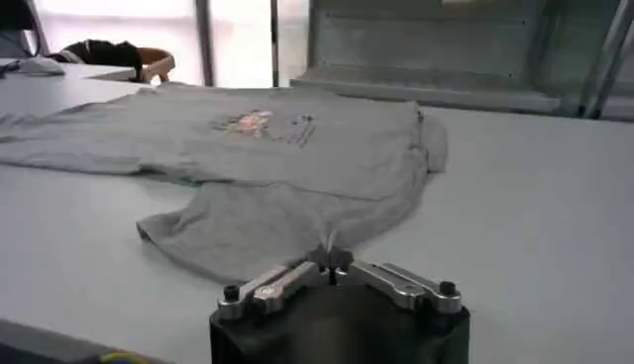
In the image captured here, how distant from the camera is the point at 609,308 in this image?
192 millimetres

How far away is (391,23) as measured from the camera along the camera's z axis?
1381 millimetres

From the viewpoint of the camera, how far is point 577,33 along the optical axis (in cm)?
100.3

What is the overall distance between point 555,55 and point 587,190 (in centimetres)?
109.8

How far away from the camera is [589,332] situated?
0.178 metres

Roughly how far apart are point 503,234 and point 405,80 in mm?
1055

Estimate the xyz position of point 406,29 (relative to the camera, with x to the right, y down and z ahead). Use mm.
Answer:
(374, -676, 1378)

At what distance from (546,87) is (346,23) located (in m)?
0.830

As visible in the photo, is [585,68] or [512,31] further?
[512,31]

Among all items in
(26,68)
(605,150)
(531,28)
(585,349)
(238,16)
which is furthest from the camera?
(238,16)

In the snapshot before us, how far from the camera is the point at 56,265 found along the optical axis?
0.210m

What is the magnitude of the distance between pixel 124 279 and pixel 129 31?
2.280m

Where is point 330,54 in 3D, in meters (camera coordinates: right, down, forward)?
(0.050, -0.608, 1.487)

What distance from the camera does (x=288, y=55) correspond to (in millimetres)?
1759

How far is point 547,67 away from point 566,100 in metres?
0.214

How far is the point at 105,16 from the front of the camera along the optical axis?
194.9 centimetres

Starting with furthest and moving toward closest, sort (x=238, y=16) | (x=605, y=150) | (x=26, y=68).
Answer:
(x=238, y=16) > (x=26, y=68) > (x=605, y=150)

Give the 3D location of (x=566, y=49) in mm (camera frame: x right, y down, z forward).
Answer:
(820, -455, 1061)

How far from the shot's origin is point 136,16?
6.249 ft

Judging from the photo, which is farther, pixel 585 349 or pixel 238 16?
pixel 238 16

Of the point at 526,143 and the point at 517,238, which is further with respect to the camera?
the point at 526,143

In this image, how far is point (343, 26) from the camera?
4.685 feet

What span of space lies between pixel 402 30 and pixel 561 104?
685 millimetres
